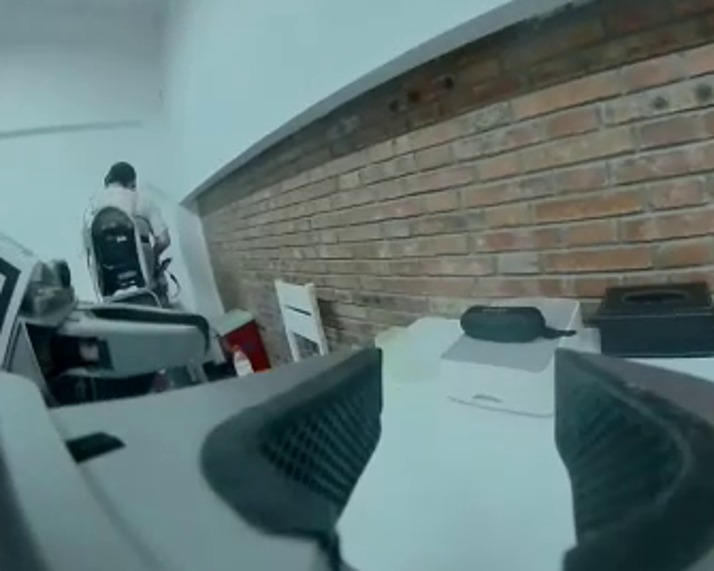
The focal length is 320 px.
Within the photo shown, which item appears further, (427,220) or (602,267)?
(427,220)

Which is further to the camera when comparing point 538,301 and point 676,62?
point 538,301

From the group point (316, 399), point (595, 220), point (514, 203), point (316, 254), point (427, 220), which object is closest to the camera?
point (316, 399)

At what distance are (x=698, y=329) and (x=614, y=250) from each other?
0.220 m

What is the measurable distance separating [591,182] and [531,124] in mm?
174

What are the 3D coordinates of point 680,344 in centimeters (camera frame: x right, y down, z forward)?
(50.0, 13.5, 36.1)

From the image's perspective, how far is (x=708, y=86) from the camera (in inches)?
9.58

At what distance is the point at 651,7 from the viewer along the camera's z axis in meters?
0.252

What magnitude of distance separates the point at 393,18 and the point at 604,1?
1.432 feet

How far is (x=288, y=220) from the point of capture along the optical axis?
141.6cm

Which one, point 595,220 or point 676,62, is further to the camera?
point 595,220

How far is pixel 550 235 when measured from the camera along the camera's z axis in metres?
0.581

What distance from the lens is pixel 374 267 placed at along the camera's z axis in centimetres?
106.4

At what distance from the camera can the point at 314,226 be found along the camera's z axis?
4.156 ft

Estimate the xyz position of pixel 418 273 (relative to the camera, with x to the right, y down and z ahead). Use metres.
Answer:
(0.172, -0.030, 0.919)

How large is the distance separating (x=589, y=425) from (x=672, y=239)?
599 mm

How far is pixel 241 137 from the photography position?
4.004ft

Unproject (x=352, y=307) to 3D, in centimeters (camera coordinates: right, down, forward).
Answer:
(-1.6, 8.2, 124.2)

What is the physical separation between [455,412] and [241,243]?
171.2 cm

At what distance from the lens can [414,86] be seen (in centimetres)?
70.6

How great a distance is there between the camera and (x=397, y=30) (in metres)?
0.534

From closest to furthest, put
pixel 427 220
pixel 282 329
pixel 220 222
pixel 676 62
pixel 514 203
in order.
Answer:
pixel 676 62 < pixel 514 203 < pixel 427 220 < pixel 282 329 < pixel 220 222

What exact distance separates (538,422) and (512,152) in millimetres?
520
